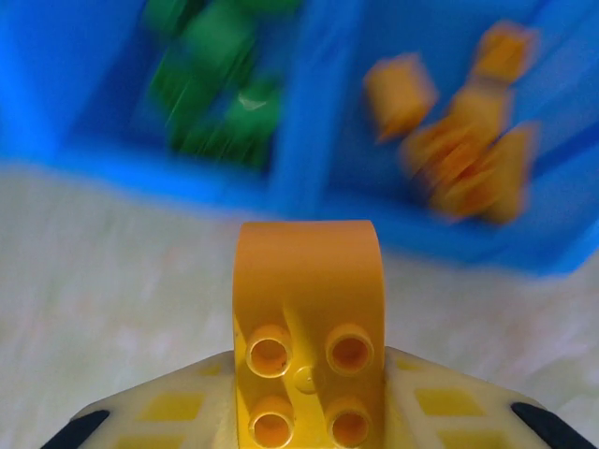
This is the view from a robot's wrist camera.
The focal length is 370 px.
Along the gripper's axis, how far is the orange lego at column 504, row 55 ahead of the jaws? 0.222 m ahead.
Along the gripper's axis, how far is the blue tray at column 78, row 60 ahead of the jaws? 0.157 m ahead.
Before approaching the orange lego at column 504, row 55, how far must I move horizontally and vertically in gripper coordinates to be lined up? Shift 0.146 m to the right and 0.074 m up.
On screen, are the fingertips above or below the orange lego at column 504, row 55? In the 2D image, the fingertips are below the orange lego at column 504, row 55.
